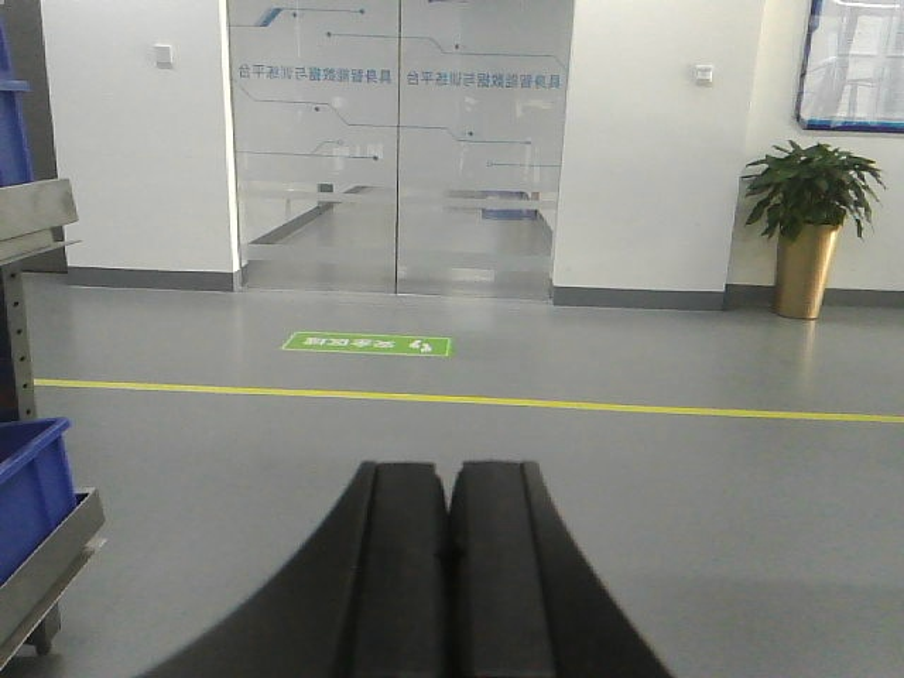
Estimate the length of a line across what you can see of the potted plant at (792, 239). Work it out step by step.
Physical size ≈ 79.6 cm
Edges: (775, 290), (826, 146)
Size in pixels = √((826 − 775)² + (290 − 146)²) = 153 px
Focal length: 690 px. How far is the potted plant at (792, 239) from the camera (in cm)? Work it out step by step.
Depth = focal length × physical size ÷ size in pixels = 690 × 79.6 ÷ 153 = 359.0 cm
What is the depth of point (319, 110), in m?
3.797
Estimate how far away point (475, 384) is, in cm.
269.5
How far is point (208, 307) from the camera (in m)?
3.661
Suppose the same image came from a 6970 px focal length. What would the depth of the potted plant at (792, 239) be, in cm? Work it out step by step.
Depth = focal length × physical size ÷ size in pixels = 6970 × 79.6 ÷ 153 = 3626.2 cm
